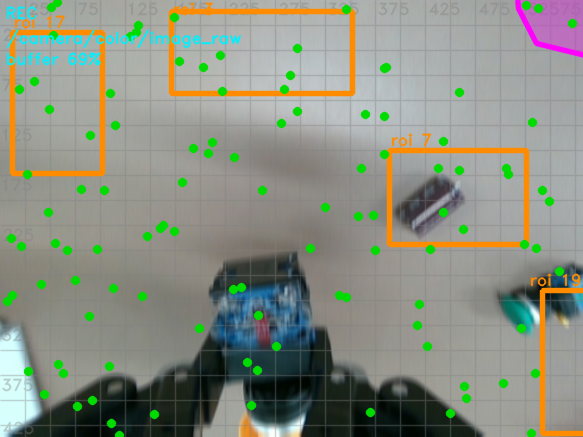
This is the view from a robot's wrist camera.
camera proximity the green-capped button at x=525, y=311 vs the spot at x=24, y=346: green-capped button at x=525, y=311
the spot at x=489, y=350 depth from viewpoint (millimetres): 371
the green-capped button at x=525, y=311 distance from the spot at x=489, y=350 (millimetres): 67
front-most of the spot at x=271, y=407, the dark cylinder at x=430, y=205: spot at x=271, y=407
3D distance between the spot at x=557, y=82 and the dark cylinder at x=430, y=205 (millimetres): 147
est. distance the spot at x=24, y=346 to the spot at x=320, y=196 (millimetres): 371
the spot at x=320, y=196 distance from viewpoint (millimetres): 332
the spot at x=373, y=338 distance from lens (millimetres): 372
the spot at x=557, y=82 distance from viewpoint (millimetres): 296
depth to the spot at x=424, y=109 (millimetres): 307
